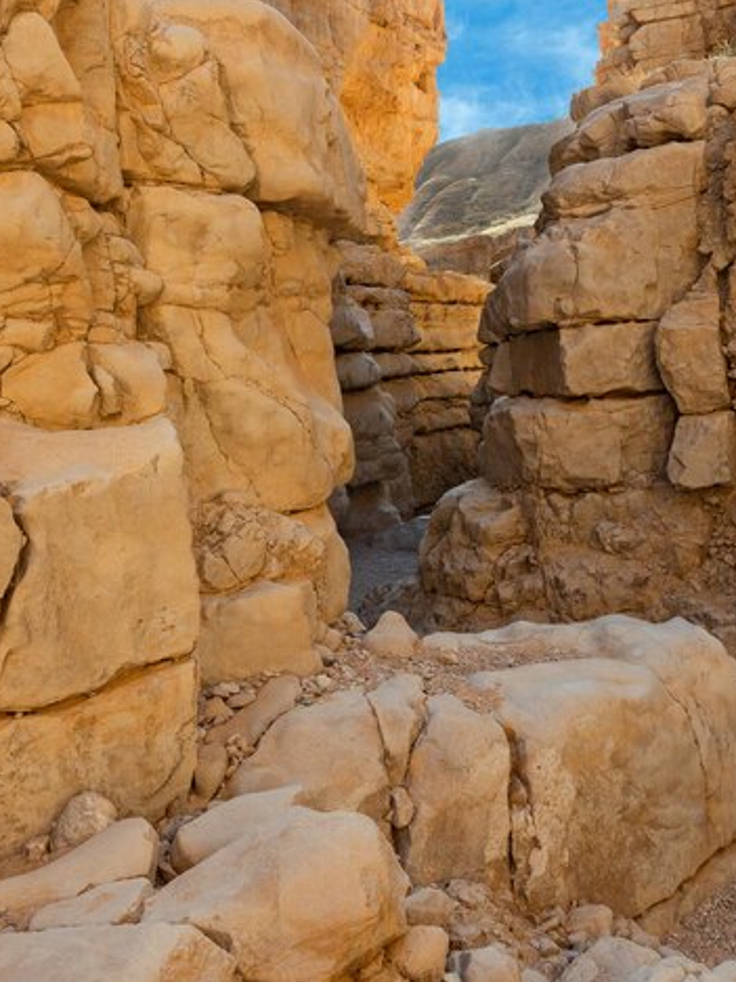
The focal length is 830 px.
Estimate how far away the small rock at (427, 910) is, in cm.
400.8
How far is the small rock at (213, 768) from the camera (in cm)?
452.0
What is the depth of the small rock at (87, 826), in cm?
384.0
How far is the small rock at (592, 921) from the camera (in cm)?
452.3
